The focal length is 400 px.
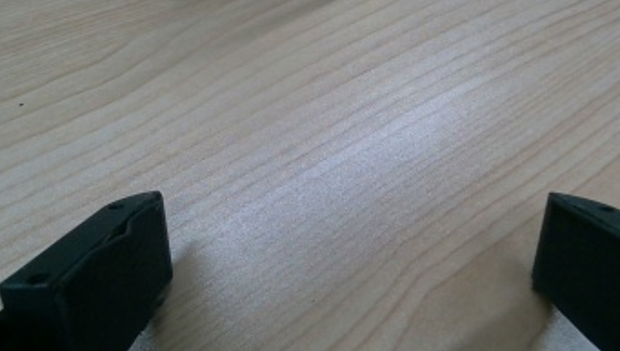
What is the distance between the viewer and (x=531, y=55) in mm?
133

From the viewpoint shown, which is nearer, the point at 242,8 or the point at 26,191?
the point at 26,191

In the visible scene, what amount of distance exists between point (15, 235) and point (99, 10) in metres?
0.086

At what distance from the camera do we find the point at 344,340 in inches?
3.59

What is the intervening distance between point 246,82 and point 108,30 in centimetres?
5.6

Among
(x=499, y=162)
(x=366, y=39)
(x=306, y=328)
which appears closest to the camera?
(x=306, y=328)

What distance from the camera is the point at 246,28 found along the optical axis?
139 mm

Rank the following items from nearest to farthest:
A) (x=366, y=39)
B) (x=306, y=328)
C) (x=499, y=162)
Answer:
(x=306, y=328), (x=499, y=162), (x=366, y=39)

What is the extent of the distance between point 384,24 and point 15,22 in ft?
0.431

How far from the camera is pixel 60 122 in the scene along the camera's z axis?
121mm

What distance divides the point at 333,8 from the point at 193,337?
0.384 feet

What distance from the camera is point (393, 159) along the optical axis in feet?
0.375

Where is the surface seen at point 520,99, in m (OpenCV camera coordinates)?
(0.067, -0.024, 0.125)

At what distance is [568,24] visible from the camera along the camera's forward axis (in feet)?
0.459

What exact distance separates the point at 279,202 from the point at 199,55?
0.061 meters

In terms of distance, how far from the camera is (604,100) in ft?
0.407

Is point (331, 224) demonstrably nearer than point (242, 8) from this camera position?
Yes

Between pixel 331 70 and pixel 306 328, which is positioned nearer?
pixel 306 328

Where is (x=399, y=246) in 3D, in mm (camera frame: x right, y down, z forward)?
(23, 18, 102)

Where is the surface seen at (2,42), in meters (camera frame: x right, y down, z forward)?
(-0.106, -0.046, 0.137)

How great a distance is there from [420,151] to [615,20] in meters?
0.094

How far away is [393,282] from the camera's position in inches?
3.83

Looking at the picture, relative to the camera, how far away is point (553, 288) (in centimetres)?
8.1
